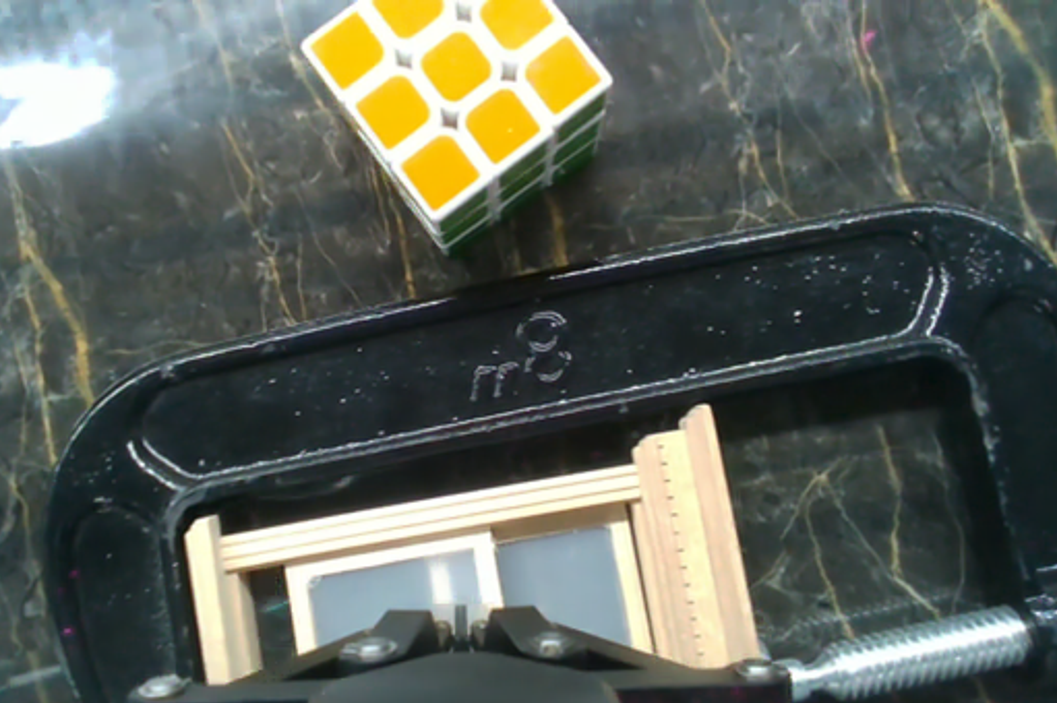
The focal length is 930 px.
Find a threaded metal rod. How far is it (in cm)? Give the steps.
Location: (967, 644)
Opposite edges: (901, 630), (913, 686)
Apparent size = √((913 − 901)² + (686 − 630)²) = 57 px
Real size ≈ 1.4 cm
Distance from the camera = focal length × real size ÷ apparent size = 930 × 1.4 ÷ 57 = 22.8 cm
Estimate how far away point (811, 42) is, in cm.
27.5
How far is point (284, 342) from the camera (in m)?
0.26
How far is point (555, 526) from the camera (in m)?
0.26
